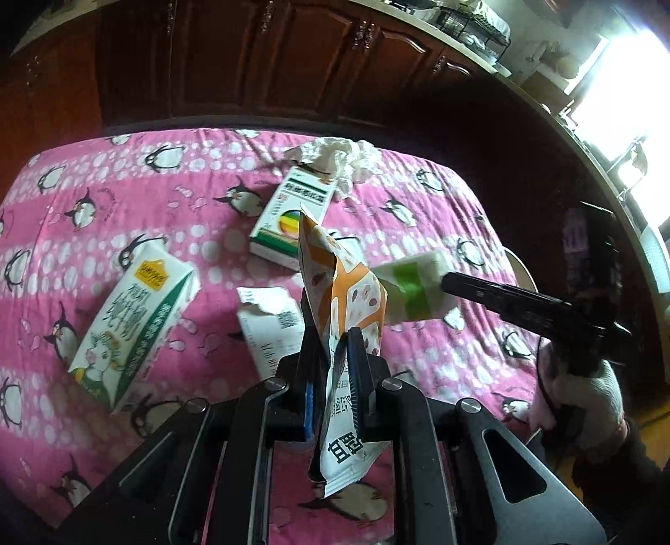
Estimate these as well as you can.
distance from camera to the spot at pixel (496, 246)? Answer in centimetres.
Close to 35.8 cm.
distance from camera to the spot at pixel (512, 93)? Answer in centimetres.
Close to 86.1 cm.
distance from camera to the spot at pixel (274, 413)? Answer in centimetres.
Close to 6.9 cm.
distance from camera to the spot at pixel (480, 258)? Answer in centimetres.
Close to 32.8 cm.
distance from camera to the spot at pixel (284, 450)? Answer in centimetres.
Close to 15.3 cm.
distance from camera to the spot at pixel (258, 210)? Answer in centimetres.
Close to 24.9 cm.
